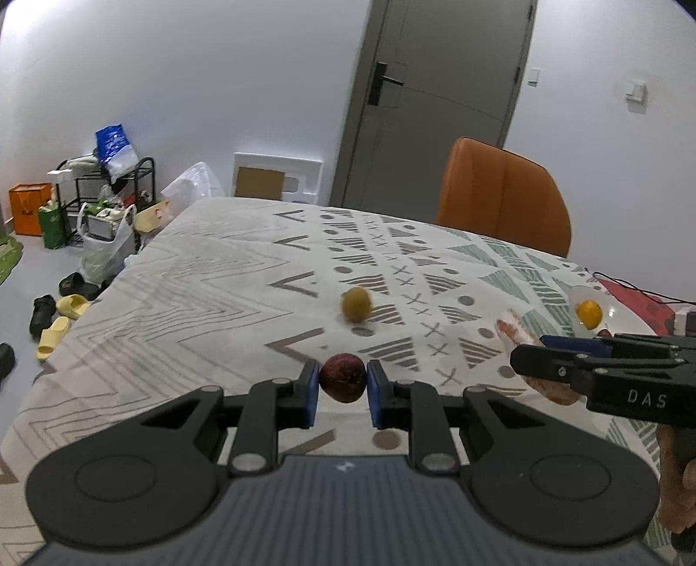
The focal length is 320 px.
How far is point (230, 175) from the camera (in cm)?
154.7
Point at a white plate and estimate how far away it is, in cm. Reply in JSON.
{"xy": [620, 319], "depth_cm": 33.7}
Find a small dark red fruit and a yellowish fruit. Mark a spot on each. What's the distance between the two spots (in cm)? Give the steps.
Small dark red fruit: pixel (344, 376), depth ≈ 13.5 cm
Yellowish fruit: pixel (356, 305), depth ≈ 25.6 cm
Offset across the image ≈ 2.7 cm
Depth offset = 25.6 - 13.5 = 12.1 cm
Distance = sqrt(offset across the image^2 + depth offset^2) = sqrt(2.7^2 + 12.1^2) = 12.4 cm
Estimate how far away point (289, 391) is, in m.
0.103
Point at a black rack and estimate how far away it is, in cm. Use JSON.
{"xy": [146, 166], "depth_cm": 141.2}
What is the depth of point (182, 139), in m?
1.405
